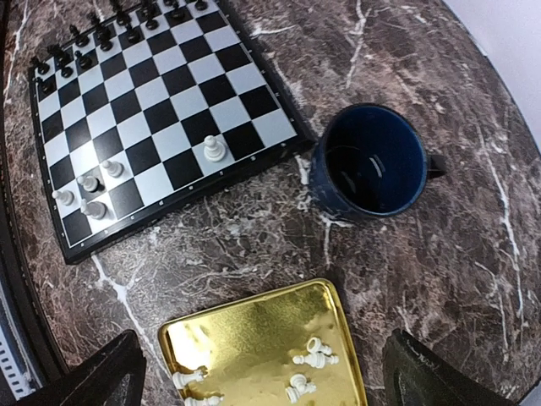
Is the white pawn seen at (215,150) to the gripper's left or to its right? left
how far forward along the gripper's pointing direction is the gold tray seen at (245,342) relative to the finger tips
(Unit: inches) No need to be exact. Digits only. 4
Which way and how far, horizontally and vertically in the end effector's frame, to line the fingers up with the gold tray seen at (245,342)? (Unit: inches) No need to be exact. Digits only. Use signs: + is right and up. -1, -6
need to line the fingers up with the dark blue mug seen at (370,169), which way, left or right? right
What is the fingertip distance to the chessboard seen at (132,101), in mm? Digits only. 278
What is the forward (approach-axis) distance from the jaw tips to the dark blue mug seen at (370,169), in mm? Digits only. 200
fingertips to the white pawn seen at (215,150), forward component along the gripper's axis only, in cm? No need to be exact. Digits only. 18
